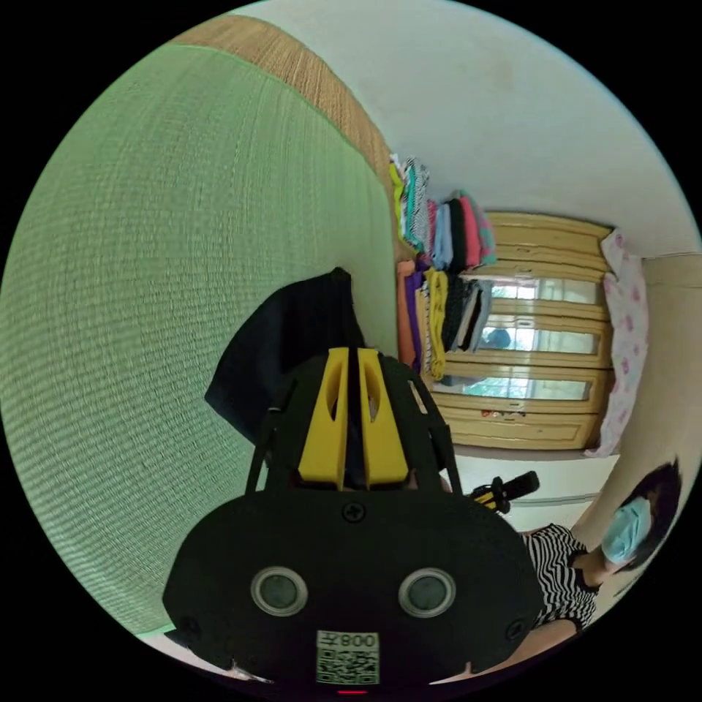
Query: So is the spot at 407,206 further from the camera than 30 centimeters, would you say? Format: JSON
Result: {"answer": true}
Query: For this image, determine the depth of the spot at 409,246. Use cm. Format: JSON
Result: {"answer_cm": 68.4}
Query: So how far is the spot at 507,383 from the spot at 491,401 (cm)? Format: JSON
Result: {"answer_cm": 16.7}
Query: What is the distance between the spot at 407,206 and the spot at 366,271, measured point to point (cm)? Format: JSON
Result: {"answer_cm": 37.2}
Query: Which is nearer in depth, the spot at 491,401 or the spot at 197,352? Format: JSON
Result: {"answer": "spot at 197,352"}
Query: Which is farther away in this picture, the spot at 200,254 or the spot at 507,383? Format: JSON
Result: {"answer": "spot at 507,383"}
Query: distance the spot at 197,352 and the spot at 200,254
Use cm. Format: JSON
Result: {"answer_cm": 7.2}
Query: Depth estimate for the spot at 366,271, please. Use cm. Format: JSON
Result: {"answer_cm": 38.7}
